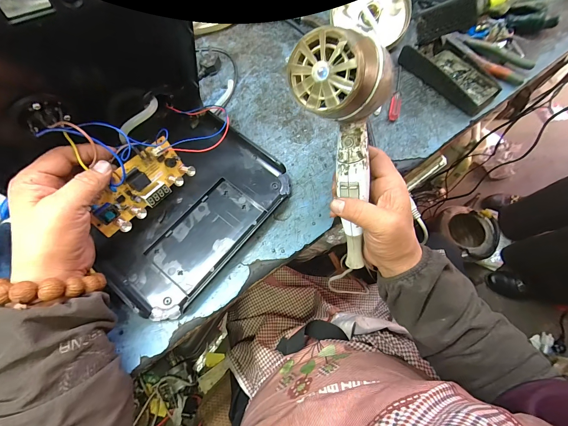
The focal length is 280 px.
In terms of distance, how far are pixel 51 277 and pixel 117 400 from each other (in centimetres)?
13.8

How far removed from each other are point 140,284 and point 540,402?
1.411 ft

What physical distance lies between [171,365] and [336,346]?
2.814 feet

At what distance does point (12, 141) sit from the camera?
0.929ft

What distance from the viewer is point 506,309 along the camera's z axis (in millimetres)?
1091

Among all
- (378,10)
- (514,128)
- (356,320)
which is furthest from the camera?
(514,128)

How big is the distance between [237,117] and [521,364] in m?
0.479

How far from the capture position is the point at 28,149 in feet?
0.975

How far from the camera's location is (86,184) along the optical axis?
0.873 ft

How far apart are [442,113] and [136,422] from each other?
1.255 m

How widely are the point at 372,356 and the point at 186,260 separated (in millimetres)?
277

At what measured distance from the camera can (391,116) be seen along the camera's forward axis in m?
0.443

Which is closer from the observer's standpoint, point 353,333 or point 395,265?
point 395,265

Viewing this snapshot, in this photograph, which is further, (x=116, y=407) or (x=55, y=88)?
(x=55, y=88)

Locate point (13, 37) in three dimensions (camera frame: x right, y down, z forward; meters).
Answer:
(-0.252, -0.163, 0.257)

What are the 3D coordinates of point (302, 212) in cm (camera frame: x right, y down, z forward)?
(2.6, -0.1, 38.4)

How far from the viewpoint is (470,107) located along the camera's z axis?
441mm

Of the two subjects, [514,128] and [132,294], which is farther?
[514,128]

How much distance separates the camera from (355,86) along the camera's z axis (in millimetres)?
206

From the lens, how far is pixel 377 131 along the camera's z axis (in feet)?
1.427

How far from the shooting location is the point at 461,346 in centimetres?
31.3

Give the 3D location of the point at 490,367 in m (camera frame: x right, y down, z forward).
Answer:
(0.224, 0.167, 0.299)

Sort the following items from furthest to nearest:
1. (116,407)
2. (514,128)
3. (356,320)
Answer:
(514,128)
(356,320)
(116,407)
